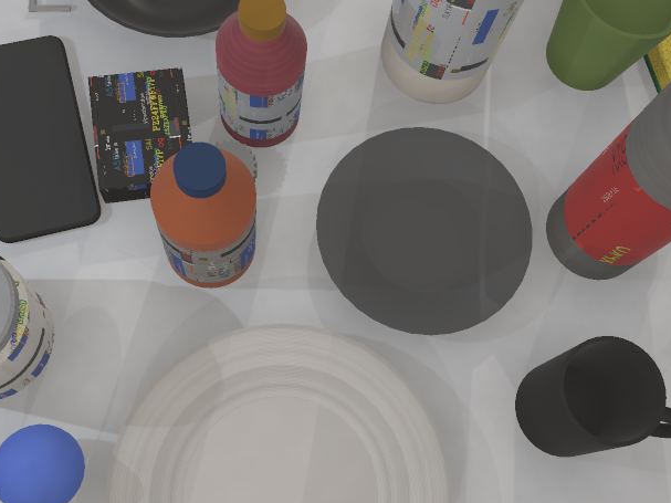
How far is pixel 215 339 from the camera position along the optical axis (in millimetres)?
601

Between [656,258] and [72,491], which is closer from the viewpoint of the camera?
[72,491]

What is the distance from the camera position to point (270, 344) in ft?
1.994

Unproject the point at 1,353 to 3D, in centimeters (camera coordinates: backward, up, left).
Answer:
(-52.3, -6.1, 20.0)

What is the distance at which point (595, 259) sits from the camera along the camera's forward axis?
625 mm

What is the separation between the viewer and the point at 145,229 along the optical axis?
0.641 m

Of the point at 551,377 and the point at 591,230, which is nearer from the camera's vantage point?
the point at 551,377

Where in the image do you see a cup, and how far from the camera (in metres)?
[605,48], 0.632 metres

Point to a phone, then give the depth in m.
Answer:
[34,143], 0.644 m

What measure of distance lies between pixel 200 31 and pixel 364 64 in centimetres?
13.4

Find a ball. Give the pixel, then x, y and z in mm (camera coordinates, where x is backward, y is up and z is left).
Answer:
[38, 469], at (-532, -133, 181)

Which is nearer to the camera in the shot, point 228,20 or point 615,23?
point 228,20

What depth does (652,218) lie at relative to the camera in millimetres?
538

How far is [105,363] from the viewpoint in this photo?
0.610m

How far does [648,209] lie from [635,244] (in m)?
0.054

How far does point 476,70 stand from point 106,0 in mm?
288

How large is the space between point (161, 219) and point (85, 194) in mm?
132

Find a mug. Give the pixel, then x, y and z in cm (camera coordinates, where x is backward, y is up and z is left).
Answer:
[598, 400], at (-63.1, -10.8, -19.0)

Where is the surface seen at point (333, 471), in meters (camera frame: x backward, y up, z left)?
(-0.599, -0.151, 0.002)

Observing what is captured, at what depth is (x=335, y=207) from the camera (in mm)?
645

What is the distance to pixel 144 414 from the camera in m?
0.584
